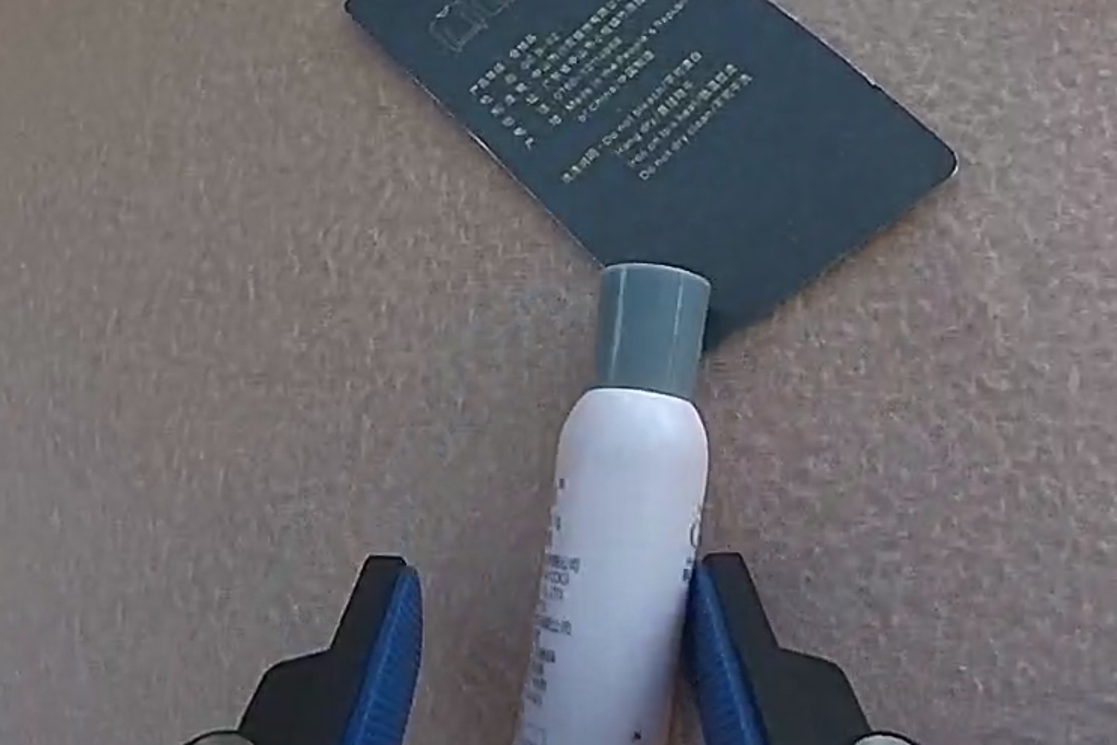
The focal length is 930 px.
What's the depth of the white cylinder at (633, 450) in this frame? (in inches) 4.4 in
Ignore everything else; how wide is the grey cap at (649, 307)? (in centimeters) 1.4 cm
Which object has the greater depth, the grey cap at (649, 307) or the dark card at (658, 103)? the dark card
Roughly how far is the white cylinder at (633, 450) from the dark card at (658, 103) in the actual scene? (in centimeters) 5.8 cm
